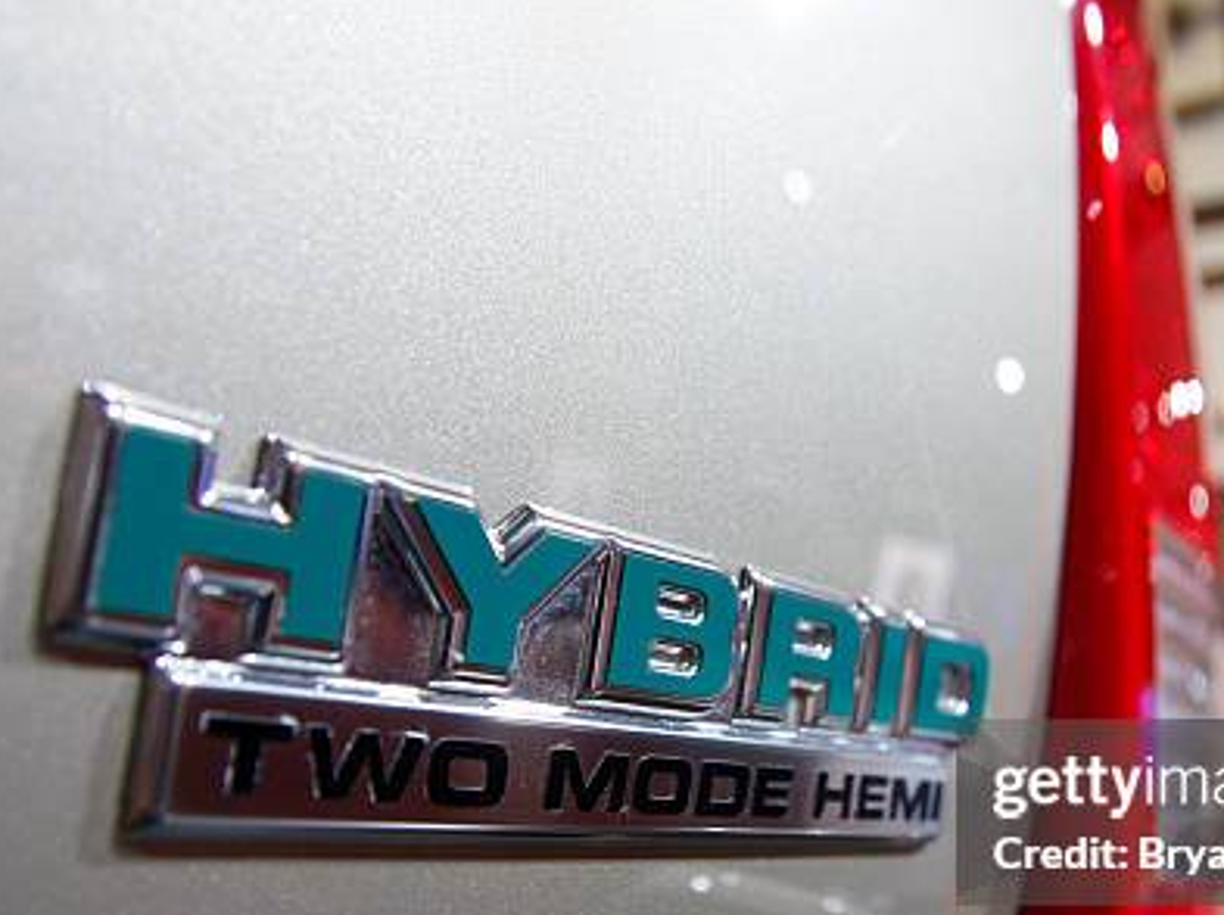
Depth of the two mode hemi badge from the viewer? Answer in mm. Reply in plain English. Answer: I'd estimate 228 millimetres.
